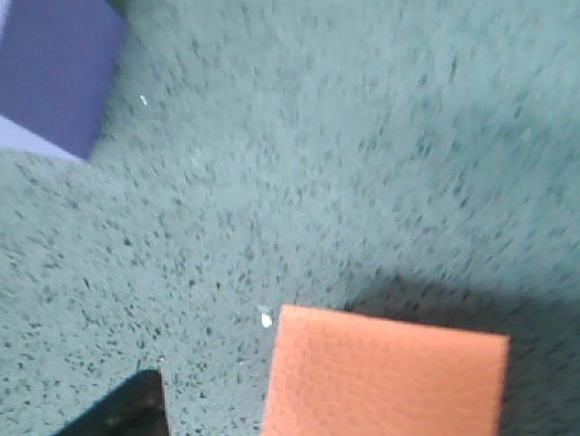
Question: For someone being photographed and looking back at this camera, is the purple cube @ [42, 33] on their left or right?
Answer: right

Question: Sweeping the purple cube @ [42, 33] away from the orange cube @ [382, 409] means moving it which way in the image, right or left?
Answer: left

